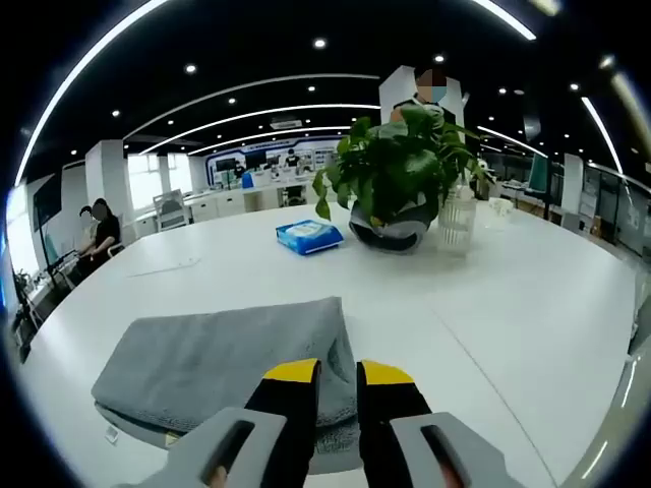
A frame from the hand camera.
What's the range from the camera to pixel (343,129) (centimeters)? 532.0 cm
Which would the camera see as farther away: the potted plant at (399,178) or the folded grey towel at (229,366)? The potted plant
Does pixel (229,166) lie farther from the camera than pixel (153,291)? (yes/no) Yes
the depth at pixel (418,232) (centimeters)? 40.2 cm
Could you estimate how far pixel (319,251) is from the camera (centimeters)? 47.9 cm
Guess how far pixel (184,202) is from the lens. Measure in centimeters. 228.1 cm
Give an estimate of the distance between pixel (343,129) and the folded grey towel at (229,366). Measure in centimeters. 642.7 cm
